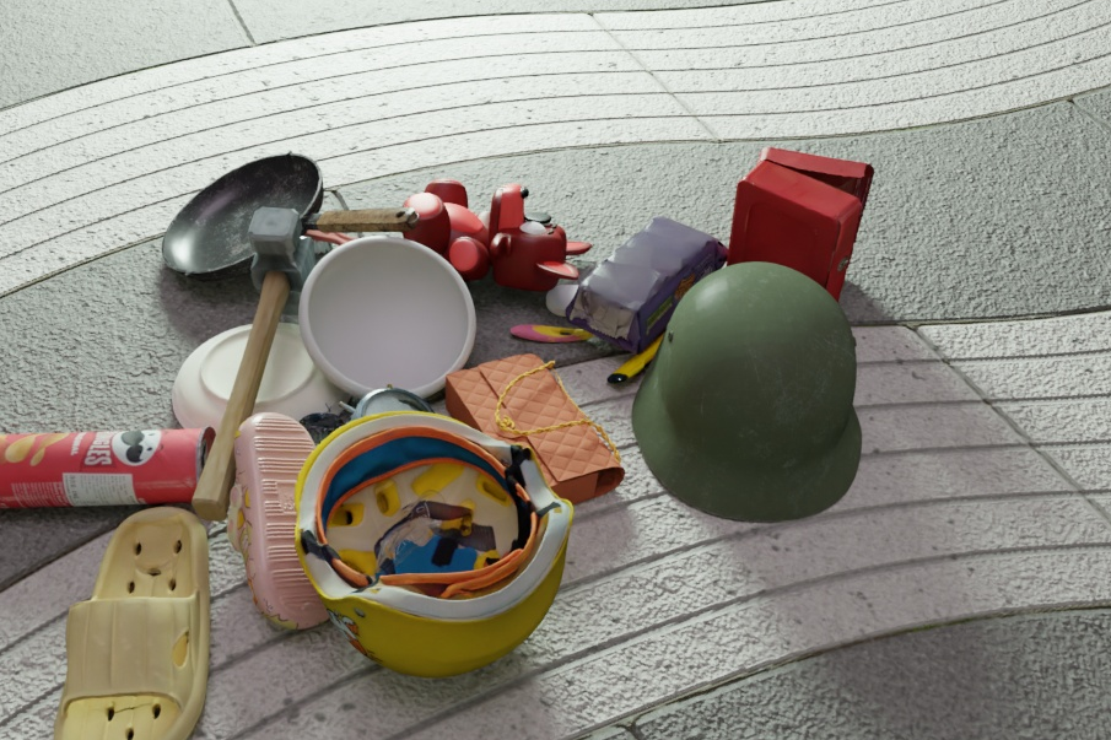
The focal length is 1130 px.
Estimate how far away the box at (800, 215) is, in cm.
120.5
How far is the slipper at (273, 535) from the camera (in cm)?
97.4
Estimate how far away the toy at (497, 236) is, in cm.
123.6
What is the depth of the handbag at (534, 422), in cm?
107.6
